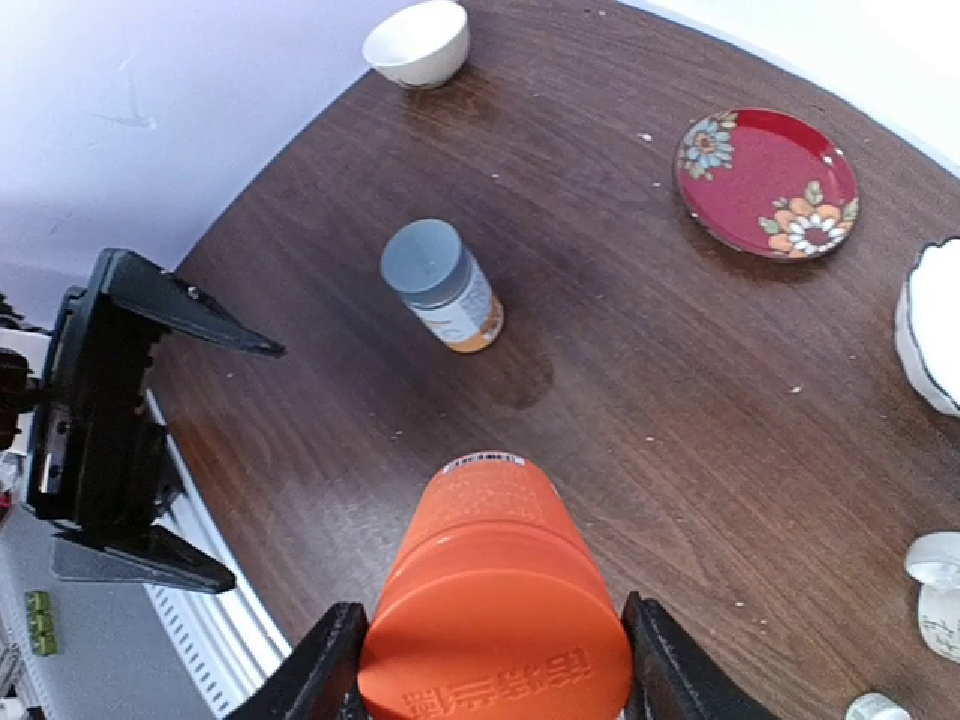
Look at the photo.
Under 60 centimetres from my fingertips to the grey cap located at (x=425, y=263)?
Yep.

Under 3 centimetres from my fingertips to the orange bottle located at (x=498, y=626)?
Yep.

